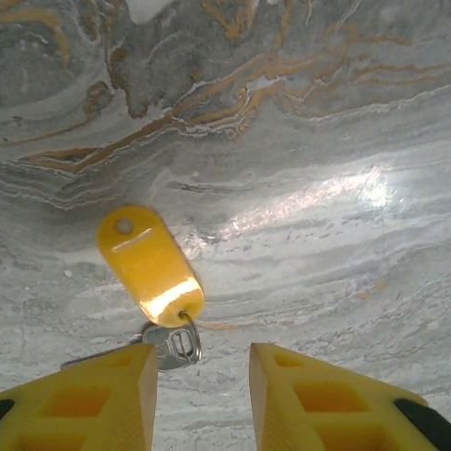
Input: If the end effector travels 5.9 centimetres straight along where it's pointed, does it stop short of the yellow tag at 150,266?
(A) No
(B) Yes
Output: A
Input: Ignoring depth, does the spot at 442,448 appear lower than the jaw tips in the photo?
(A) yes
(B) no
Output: A
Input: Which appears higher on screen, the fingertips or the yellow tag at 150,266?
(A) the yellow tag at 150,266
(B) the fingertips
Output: A
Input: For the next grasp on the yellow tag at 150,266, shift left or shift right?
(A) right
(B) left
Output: B
